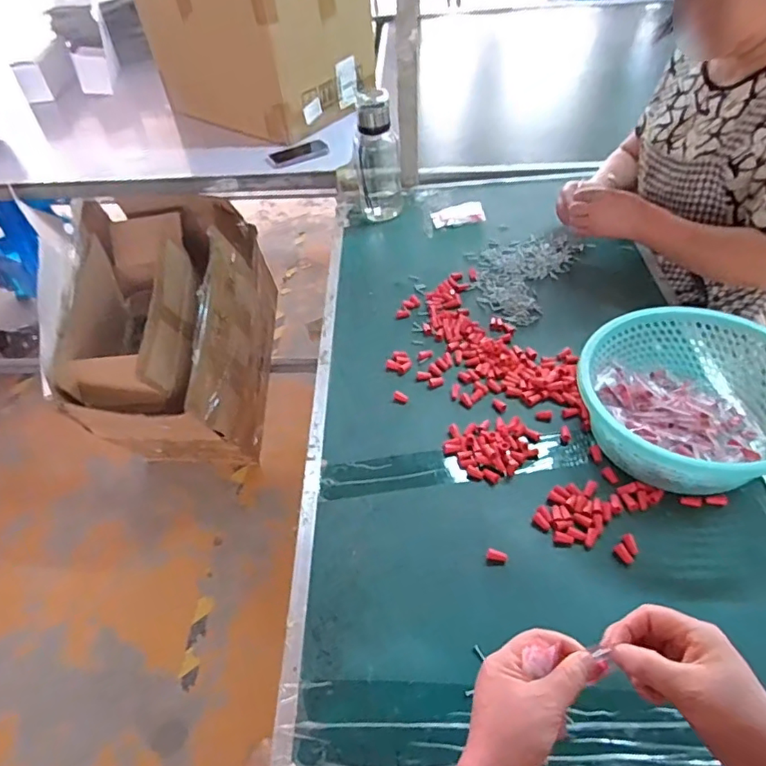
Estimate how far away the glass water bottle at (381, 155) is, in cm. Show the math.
Endpoints: (370, 90), (382, 222)
Physical span ≈ 26.3 cm
Apparent span = sqrt((382 - 370)^2 + (222 - 90)^2) = 133 px
Focal length ≈ 530 px
Distance = focal length * physical span / apparent span = 530 * 26.3 / 133 = 104.8 cm
